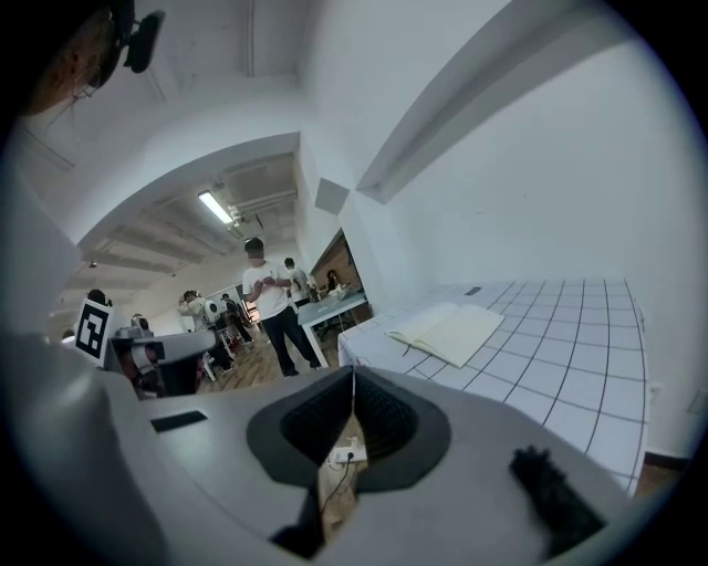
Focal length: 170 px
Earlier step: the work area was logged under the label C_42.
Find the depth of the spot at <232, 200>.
109.6 inches
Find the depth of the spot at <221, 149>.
33.2 inches
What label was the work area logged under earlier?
C_42
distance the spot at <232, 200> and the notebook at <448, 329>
161.2 inches
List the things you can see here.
A gripper, an open notebook, a grid-patterned table, a black-and-white square marker, a ceiling light, a power strip and several people.
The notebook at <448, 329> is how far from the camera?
15.6 inches
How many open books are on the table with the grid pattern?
One
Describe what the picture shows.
A fisheye view over a gripper shows an open notebook on a white grid-patterned table, with several people standing in a large white room behind.
